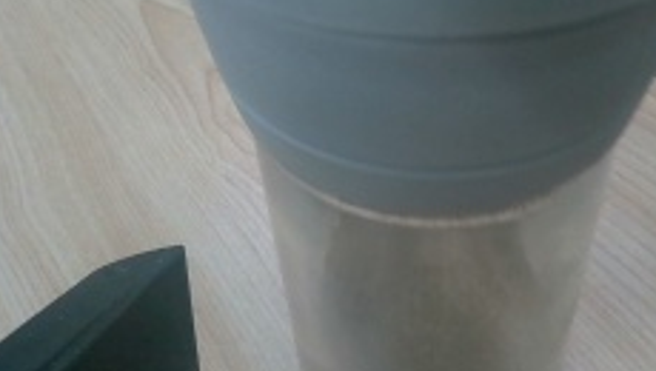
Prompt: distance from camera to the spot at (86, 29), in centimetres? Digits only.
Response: 21.6

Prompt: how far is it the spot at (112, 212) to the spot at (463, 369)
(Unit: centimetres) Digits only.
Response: 10.7

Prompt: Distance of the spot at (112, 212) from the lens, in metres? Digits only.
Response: 0.166

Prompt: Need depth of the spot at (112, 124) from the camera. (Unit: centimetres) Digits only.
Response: 18.7

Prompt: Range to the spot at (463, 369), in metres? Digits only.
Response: 0.092

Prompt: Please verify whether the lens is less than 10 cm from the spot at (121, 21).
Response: no

